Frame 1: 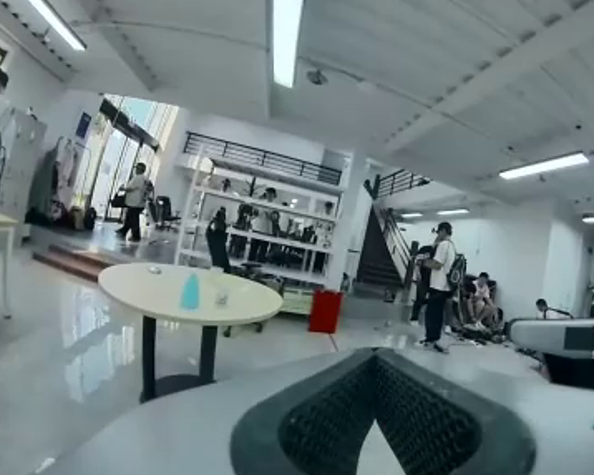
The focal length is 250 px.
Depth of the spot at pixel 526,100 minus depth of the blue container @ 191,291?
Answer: 0.45 meters
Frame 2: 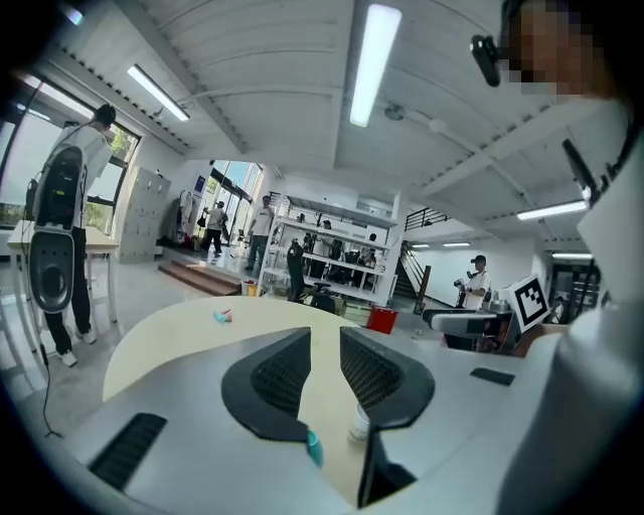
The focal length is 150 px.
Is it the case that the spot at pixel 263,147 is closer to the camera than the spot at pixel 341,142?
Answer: no
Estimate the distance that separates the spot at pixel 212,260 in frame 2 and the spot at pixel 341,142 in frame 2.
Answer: 3.73 meters
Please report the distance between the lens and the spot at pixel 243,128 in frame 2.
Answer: 2.00 meters
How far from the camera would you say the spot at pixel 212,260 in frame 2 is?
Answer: 3.20 meters
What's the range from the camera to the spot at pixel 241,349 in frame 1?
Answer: 2.31 meters
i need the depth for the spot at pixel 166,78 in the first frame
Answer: 3.36 meters
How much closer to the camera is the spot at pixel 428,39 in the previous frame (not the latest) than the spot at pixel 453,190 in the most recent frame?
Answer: 0.84 meters
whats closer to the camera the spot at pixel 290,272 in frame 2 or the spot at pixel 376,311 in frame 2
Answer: the spot at pixel 290,272 in frame 2
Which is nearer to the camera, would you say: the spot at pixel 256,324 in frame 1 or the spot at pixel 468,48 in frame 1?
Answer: the spot at pixel 468,48 in frame 1
